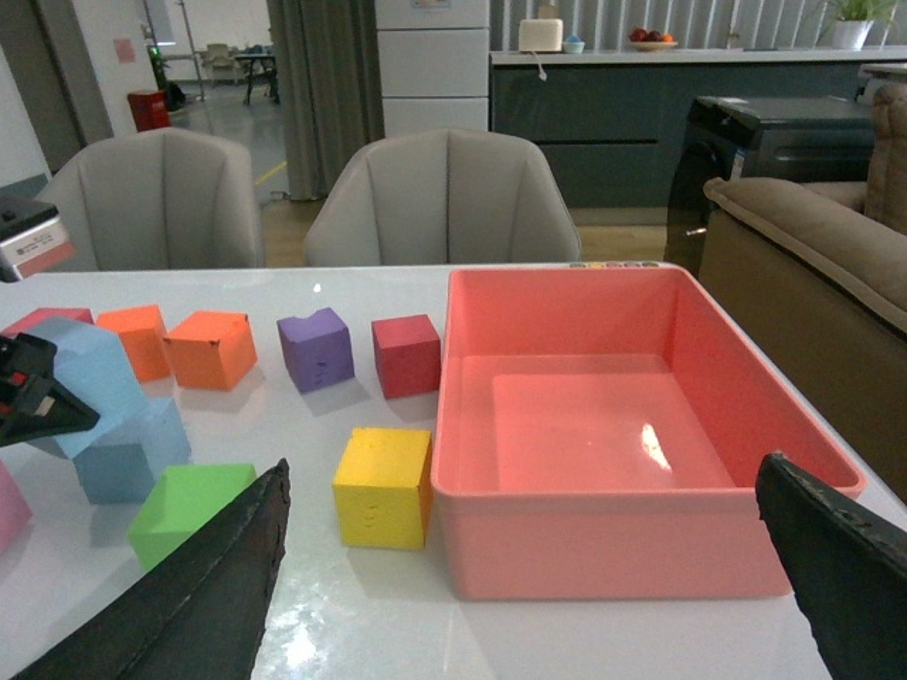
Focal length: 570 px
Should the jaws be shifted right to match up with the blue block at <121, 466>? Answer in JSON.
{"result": false}
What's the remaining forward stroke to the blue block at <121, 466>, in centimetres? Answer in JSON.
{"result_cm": 24.6}
